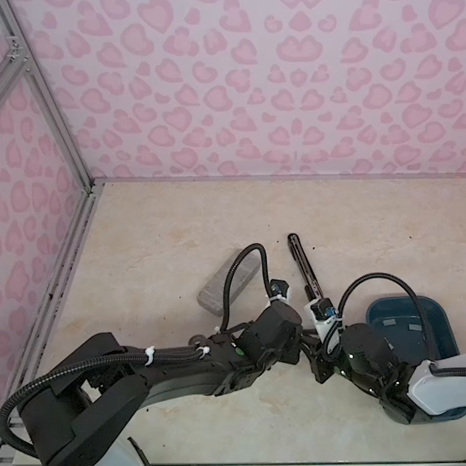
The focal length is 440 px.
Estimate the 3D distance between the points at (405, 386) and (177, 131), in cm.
81.8
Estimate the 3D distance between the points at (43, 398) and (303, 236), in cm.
74.1
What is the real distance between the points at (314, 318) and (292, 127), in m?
0.551
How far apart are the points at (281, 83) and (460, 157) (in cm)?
55.6
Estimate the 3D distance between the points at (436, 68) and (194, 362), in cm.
85.0
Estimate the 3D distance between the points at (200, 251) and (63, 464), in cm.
67.0
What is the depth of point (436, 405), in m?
0.628
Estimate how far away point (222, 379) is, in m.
0.609
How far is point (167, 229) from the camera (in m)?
1.131
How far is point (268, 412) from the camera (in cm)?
84.1
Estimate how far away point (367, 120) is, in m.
1.132
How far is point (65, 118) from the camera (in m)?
1.107
